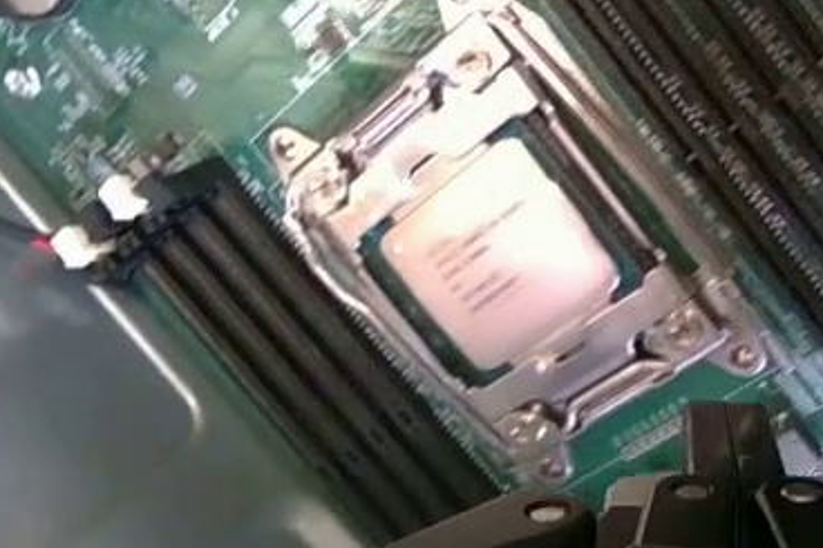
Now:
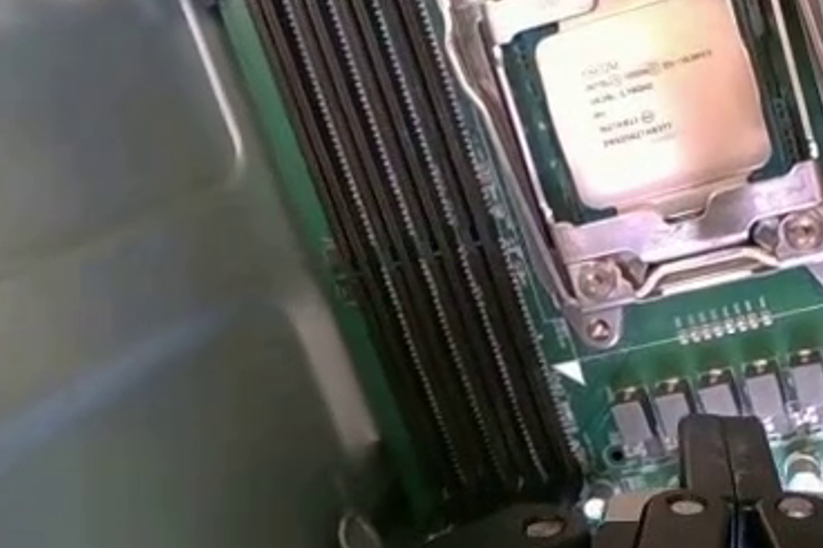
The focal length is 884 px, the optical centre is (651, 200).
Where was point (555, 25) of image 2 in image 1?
[389, 219]
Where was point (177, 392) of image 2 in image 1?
out of view
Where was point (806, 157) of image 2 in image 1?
[655, 263]
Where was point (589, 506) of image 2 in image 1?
out of view
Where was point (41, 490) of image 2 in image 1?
out of view
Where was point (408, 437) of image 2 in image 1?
out of view
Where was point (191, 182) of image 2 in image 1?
[147, 459]
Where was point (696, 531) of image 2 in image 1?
on the gripper
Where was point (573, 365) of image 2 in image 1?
hidden
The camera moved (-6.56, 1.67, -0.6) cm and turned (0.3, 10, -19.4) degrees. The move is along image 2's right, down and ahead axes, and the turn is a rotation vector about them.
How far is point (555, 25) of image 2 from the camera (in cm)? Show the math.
Match in image 1: (389, 219)
Lens distortion: small
Corrected for the turn = (389, 219) rotated by (-0.3, -10, 19.4) degrees = (222, 104)
Parallax in x = 222 - 555 = -333 px
Pixels from centre = 222 - 651 = -429 px
Depth = (focal length × move right - pixels from centre × move ahead) / parallax = (884 × (-6.56) - (-429) × (-0.6)) / (-333) = (-5799.04 - 257.4) / (-333) = -6056.44 / (-333) = 18.2 cm
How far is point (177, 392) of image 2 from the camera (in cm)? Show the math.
Match in image 1: out of view, so can't triangulate
Estimated depth ≈ 16.6 cm
